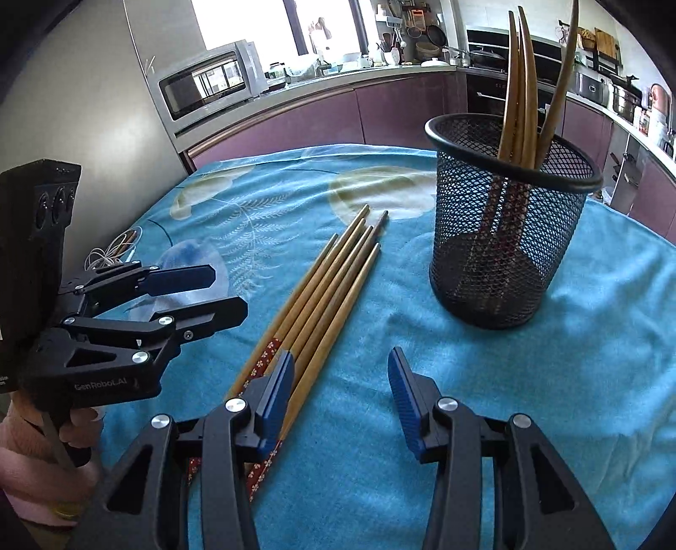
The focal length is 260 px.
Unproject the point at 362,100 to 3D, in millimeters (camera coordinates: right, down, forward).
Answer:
(101, -848, 911)

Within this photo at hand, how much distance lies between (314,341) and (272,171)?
0.29 metres

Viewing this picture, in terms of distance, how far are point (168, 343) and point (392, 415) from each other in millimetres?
114

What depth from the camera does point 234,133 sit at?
605 mm

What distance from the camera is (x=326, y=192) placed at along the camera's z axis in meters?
0.26

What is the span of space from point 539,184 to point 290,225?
0.21 meters

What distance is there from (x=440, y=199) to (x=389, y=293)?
0.07 metres

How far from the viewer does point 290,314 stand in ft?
0.55

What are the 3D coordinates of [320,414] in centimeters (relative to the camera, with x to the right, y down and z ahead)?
(-1.0, 6.4, 12.6)

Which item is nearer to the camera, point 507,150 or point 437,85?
point 507,150

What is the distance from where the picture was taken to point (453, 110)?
1.61m

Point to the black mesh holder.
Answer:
(503, 237)

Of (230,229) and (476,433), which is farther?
(230,229)

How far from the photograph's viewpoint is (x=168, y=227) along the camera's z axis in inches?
12.27

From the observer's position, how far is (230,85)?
2.061 feet

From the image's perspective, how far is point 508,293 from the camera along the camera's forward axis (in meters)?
0.11

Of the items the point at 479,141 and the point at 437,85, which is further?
the point at 437,85

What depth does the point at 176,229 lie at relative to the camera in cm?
30.0
